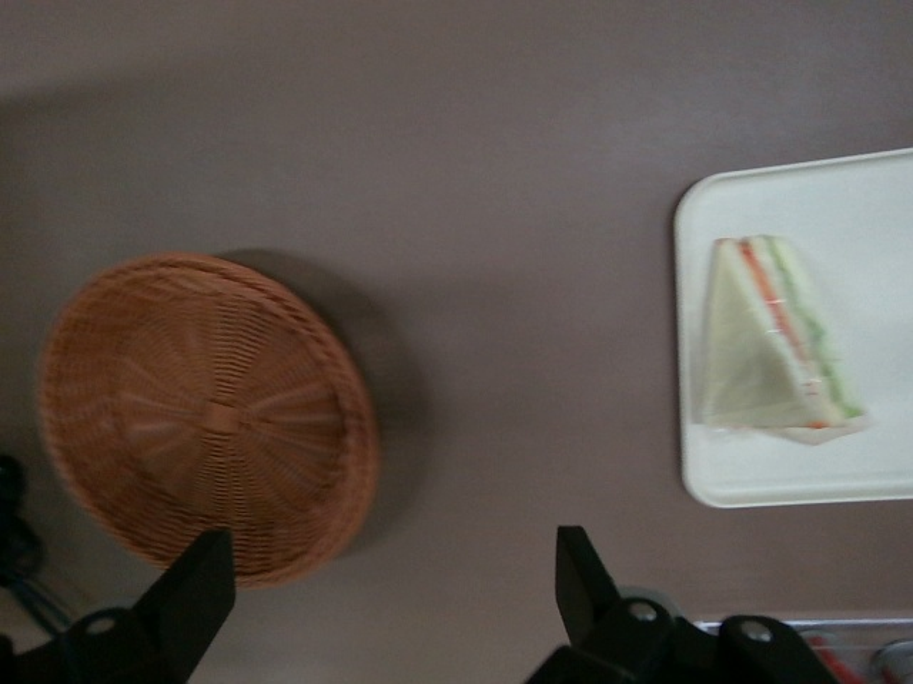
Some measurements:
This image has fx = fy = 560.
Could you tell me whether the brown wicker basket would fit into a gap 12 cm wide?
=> Nope
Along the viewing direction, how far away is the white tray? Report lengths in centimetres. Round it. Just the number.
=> 39
